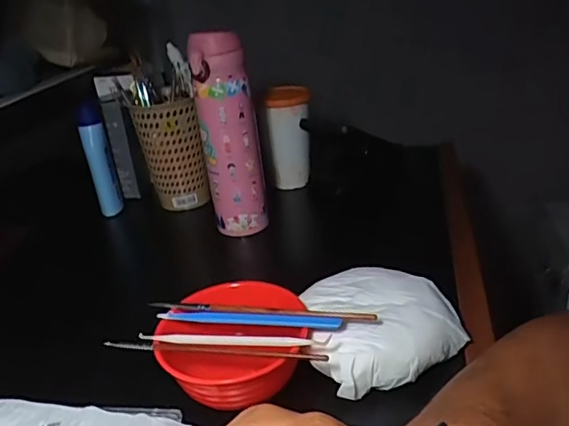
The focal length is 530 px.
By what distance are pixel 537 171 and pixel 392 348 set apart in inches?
28.95

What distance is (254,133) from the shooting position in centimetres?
57.9

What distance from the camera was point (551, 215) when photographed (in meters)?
1.064

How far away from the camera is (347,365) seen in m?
0.363

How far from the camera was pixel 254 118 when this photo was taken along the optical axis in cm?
57.6

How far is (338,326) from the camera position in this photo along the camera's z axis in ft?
1.230

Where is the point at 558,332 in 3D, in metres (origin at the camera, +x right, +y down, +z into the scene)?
(0.167, 0.073, 0.324)

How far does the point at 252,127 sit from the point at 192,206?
0.569 ft

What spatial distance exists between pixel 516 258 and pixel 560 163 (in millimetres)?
225

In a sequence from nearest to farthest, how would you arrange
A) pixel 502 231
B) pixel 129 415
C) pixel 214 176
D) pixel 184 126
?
pixel 129 415, pixel 214 176, pixel 184 126, pixel 502 231

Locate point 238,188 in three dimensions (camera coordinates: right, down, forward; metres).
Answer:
(-0.051, -0.027, 0.588)

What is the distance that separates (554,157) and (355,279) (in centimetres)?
68.0

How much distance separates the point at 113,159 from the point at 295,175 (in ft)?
0.798

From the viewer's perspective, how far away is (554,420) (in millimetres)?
268

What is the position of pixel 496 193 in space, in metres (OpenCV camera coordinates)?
(0.393, -0.036, 0.983)

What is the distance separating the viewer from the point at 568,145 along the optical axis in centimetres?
92.2

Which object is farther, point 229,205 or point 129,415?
point 229,205

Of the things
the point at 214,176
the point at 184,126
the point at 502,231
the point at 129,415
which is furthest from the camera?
the point at 502,231

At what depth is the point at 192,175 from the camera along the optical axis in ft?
2.220

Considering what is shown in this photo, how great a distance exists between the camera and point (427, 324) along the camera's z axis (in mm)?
388

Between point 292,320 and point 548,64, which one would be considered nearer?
point 292,320

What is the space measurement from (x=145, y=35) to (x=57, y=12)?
43.2 centimetres

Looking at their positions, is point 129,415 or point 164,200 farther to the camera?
point 164,200
